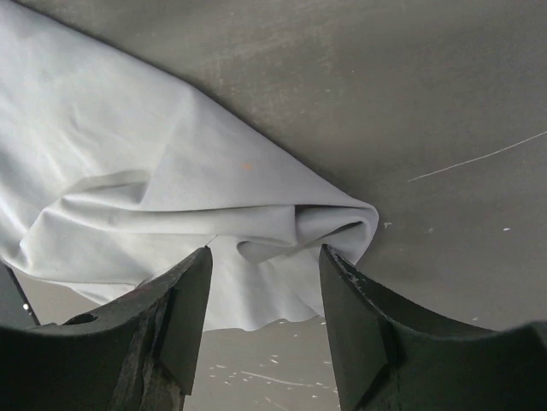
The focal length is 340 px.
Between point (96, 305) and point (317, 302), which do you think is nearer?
point (317, 302)

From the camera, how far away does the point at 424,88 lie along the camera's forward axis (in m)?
0.129

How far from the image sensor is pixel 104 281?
0.691 feet

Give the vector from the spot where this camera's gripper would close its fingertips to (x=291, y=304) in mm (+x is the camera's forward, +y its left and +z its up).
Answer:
(32, -14, -32)

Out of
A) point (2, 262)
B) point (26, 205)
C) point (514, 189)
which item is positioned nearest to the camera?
point (514, 189)

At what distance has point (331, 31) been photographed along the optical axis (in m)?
0.130

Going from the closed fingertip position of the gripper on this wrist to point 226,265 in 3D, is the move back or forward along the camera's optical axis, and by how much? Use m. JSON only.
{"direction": "forward", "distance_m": 0.034}

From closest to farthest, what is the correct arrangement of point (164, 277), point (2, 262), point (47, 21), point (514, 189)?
1. point (164, 277)
2. point (514, 189)
3. point (47, 21)
4. point (2, 262)

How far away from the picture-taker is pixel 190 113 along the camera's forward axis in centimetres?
15.2

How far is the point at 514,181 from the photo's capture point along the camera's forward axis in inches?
5.23

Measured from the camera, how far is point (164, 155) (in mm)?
154

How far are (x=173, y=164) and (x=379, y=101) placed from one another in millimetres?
93

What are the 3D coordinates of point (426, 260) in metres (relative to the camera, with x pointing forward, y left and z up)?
(0.154, -0.070, -0.024)

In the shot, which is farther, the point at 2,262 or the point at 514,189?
the point at 2,262

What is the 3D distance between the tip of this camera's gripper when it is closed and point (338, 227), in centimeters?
3.4

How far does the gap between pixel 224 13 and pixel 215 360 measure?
0.635ft

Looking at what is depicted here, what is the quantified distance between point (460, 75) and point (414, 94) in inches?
0.67

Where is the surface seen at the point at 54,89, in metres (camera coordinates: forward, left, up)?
(0.170, 0.113, 0.061)

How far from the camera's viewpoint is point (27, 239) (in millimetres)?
196

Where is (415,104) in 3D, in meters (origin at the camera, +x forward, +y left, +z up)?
(0.132, -0.056, 0.041)

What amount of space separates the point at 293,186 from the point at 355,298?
6.2cm

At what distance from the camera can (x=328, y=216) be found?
0.140 metres

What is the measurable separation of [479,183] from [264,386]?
0.554 feet

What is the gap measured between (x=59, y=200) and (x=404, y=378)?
18.6 cm

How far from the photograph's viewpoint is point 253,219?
0.141 m

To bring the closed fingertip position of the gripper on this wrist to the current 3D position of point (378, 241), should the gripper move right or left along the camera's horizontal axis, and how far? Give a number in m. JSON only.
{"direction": "right", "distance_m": 0.053}

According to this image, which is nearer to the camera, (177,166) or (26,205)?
(177,166)
